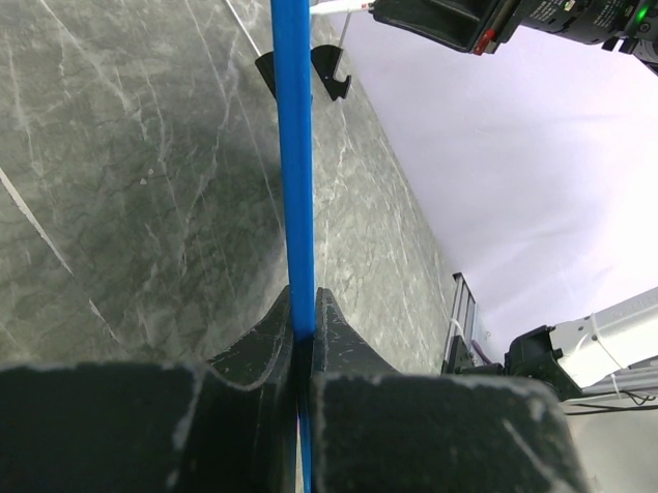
> How far does the spot at [29, 219] sit from the spot at [273, 365] (cm)?
16.8
> How far does the spot at [308, 303] sit from the spot at [163, 78] (cm)?
25.9
> How far does the spot at [235, 81] sit from the spot at [325, 177] (cm)?
14.0
> Depth of the spot at [325, 177] from the viewer (cm)?
45.3
> Could you estimate how far the spot at [163, 78] is from the camera (cm)?
28.8
> Tell me: the spot at [29, 219] or the spot at [235, 81], which is nearer the camera?
spot at [29, 219]
> farther from camera: the spot at [273, 365] or the spot at [28, 21]?
spot at [28, 21]
> What's the depth of the spot at [308, 303] in this frame (cm)?
9.7
